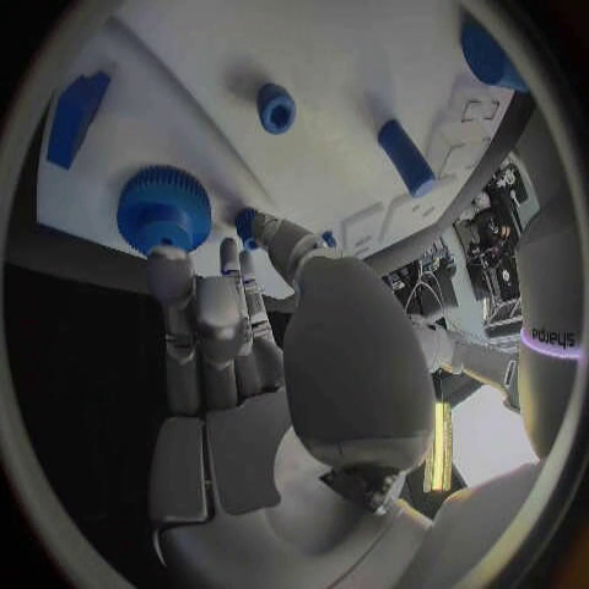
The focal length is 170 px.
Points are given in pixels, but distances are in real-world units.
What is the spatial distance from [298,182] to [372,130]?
5.6cm

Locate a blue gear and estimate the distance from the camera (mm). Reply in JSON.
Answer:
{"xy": [163, 209], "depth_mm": 69}

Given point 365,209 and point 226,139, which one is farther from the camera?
point 365,209

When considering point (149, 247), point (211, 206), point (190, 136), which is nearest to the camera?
point (190, 136)

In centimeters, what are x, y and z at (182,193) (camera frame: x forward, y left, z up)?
(7.0, 5.7, 4.3)

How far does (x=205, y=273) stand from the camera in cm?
17.6

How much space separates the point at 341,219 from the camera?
16.9 centimetres

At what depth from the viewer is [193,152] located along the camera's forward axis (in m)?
0.064

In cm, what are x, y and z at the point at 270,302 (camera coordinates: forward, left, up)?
(39.9, 4.7, -1.5)

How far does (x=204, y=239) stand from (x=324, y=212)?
109mm

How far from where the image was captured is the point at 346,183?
0.116m

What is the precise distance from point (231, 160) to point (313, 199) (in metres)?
0.072

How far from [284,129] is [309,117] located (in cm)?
2.5

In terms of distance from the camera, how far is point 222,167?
80mm

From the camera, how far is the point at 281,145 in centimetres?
7.5

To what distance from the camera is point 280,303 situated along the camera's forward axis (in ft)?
1.433

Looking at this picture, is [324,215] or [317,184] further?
[324,215]

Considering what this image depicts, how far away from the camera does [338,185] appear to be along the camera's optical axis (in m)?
0.117
